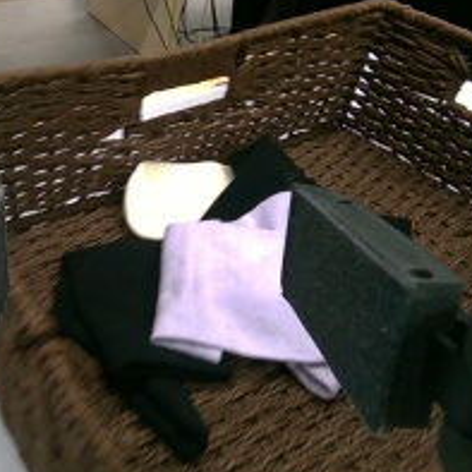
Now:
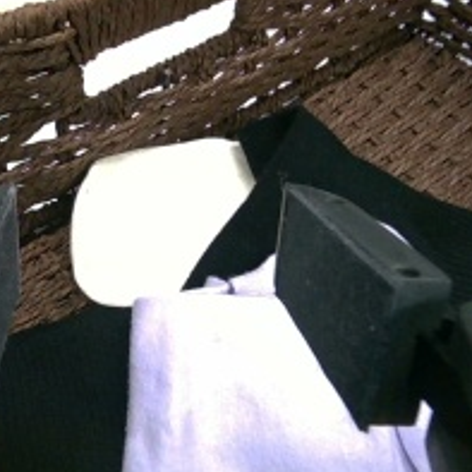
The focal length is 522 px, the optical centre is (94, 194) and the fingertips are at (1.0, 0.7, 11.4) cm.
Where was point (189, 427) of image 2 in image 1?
[198, 285]
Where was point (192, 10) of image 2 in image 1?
[204, 78]
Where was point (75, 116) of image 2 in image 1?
[134, 127]
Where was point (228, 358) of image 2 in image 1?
[222, 252]
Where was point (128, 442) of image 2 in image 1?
[160, 294]
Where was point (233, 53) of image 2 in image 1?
[225, 110]
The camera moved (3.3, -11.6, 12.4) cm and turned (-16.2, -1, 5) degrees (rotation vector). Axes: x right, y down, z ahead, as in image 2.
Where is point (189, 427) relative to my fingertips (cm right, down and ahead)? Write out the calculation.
Same point in image 1: (198, 285)
Lens distortion: small
Corrected for the turn = (198, 285) rotated by (16.2, 1, -5) degrees = (208, 127)
Disparity in y = 127 − 427 = -300 px
Pixels from centre = 127 − 194 = -67 px
Depth = (focal length × move down − pixels from centre × move ahead) / disparity = (522 × (-11.6) − (-67) × 12.4) / (-300) = (-6055.2 − (-830.8)) / (-300) = -5224.4 / (-300) = 17.4 cm
Right of the camera = (x − centre x) × depth / focal length = (189 − 94) × 17.4 / 522 = 3.2 cm
Down from the camera = (y − centre y) × depth / focal length = (427 − 194) × 17.4 / 522 = 7.8 cm
From the fingertips = (right, down, depth) − fingertips = (3.2, 7.8, 17.4) − (1.0, 0.7, 11.4) = (2.2, 7.1, 6.0) cm
If I closed now, would that point be between the fingertips? no
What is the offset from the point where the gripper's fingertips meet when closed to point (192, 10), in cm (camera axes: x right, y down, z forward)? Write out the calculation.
Same point in image 1: (204, 78)
Lens distortion: small
Corrected for the turn = (204, 78) rotated by (16.2, 1, -5) degrees = (208, -104)
Disparity in y = -104 − 10 = -114 px
Pixels from centre = -104 − 194 = -298 px
Depth = (focal length × move down − pixels from centre × move ahead) / disparity = (522 × (-11.6) − (-298) × 12.4) / (-114) = (-6055.2 − (-3695.2)) / (-114) = -2360 / (-114) = 20.7 cm
Right of the camera = (x − centre x) × depth / focal length = (192 − 94) × 20.7 / 522 = 3.9 cm
Down from the camera = (y − centre y) × depth / focal length = (10 − 194) × 20.7 / 522 = -7.3 cm
From the fingertips = (right, down, depth) − fingertips = (3.9, -7.3, 20.7) − (1.0, 0.7, 11.4) = (2.9, -8.0, 9.3) cm
If I closed now, would that point be between the fingertips? no
